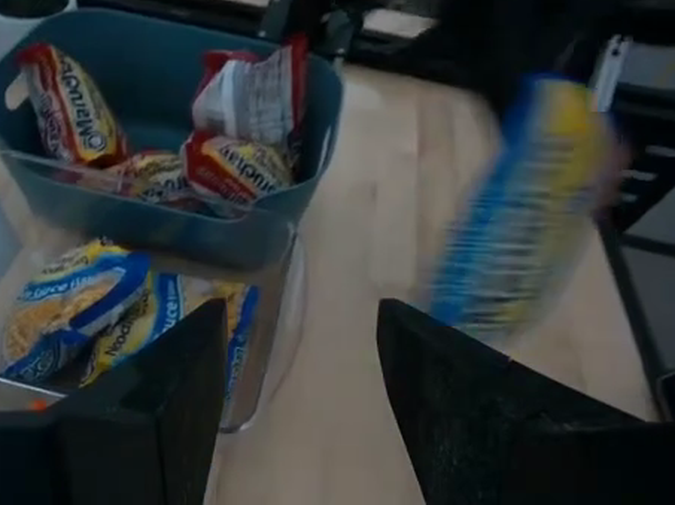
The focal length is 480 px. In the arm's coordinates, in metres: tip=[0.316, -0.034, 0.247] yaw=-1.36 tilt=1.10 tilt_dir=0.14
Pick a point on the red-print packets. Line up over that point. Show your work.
Red-print packets: at (233, 163)
Where the gripper would land: below the image
Gap right in the image ≈ -0.019 m
Gap up in the image ≈ 0.244 m
Image right, in the arm's axes = (cos(yaw), sin(yaw)) = (cos(-1.36), sin(-1.36)) = (0.209, -0.978)
Image up, in the arm's axes = (-sin(yaw), cos(yaw)) = (0.978, 0.209)
Move = gap right * image right + gap up * image up = -0.019 * (0.209, -0.978) + 0.244 * (0.978, 0.209) = (0.235, 0.070) m
New position = tip + move = (0.316, -0.034) + (0.235, 0.070) = (0.551, 0.036) m
Distance to move = sqrt(0.235^2 + 0.070^2) = 0.245 m
Lined up before the move (within 0.02 m)? 0.245 >= 0.02, so no
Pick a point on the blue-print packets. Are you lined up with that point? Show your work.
Blue-print packets: at (78, 312)
Where the gripper would land: below the image
Gap right in the image ≈ -0.099 m
Gap up in the image ≈ 0.093 m
Image right, in the arm's axes = (cos(yaw), sin(yaw)) = (cos(-1.36), sin(-1.36)) = (0.209, -0.978)
Image up, in the arm's axes = (-sin(yaw), cos(yaw)) = (0.978, 0.209)
Move = gap right * image right + gap up * image up = -0.099 * (0.209, -0.978) + 0.093 * (0.978, 0.209) = (0.070, 0.116) m
New position = tip + move = (0.316, -0.034) + (0.070, 0.116) = (0.386, 0.082) m
Distance to move = sqrt(0.070^2 + 0.116^2) = 0.135 m
Lined up (within 0.02 m)? 0.135 >= 0.02, so no
